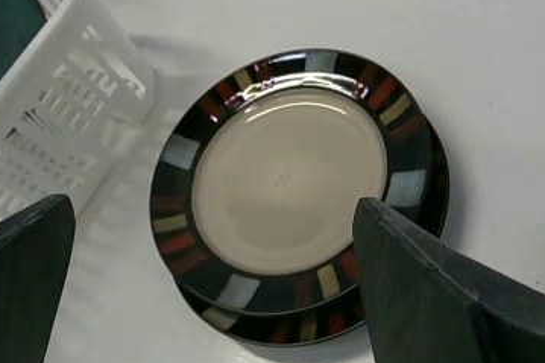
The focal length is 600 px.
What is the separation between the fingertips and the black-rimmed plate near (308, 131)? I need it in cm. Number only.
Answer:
33.6
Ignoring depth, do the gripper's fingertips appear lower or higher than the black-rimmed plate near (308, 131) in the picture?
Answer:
lower
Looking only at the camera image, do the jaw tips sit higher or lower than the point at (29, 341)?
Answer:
higher
